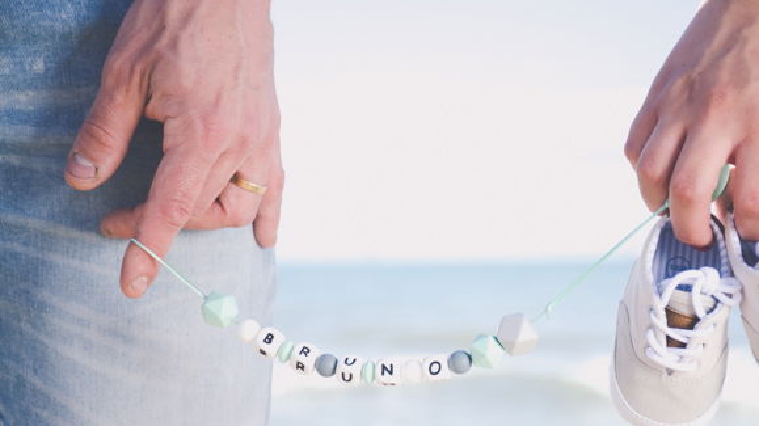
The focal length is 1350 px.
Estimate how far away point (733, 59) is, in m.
0.58
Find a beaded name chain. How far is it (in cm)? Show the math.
Pixel: (399, 370)
Edges: (210, 323), (719, 197)
Apparent size = √((719 - 210)² + (323 - 197)²) = 524 px
True size ≈ 25.6 cm
Distance from the camera = focal length · true size / apparent size = 1350 · 25.6 / 524 = 66.0 cm
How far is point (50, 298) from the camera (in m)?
0.59
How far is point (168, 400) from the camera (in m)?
0.60
